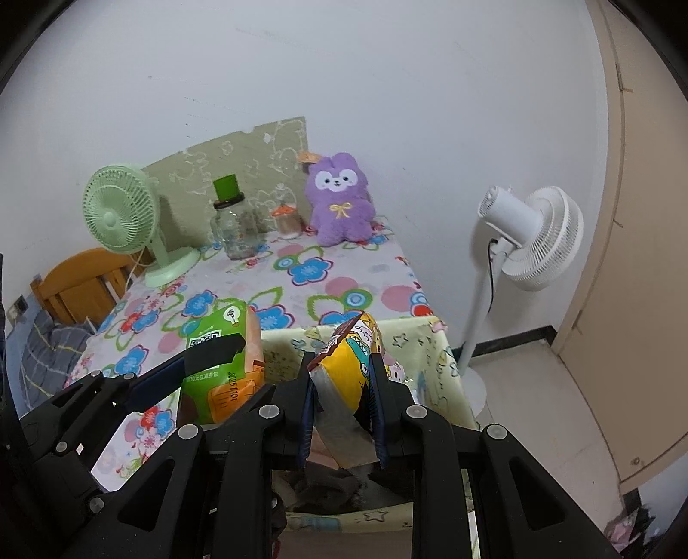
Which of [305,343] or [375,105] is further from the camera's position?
[375,105]

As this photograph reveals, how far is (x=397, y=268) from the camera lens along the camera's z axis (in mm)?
448

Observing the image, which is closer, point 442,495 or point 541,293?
point 442,495

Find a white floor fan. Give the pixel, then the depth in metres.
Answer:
(529, 237), 0.503 metres

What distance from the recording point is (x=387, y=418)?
0.074 m

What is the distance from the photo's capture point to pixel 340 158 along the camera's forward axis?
21.63 inches

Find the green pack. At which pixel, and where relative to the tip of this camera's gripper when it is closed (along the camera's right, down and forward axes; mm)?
(215, 366), offset (-65, 0, -9)

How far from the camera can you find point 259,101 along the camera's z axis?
473 mm

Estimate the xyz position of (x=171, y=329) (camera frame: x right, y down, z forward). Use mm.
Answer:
(-298, 61, 393)

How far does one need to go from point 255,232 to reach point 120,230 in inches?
12.37

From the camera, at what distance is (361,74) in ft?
1.478

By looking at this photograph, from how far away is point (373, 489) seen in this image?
0.162 metres

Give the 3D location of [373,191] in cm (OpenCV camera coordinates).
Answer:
(7.9, -25.8, 62.9)

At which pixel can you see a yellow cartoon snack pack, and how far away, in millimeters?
(351, 366), 100 millimeters

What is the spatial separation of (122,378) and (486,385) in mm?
1201

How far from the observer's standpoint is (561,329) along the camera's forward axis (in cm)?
93.3

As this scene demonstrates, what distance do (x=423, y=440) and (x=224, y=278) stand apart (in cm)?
51.8

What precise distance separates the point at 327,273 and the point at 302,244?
0.479 feet

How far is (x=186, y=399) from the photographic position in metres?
0.113

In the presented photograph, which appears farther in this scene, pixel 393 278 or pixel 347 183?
pixel 347 183

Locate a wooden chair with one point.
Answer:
(82, 280)
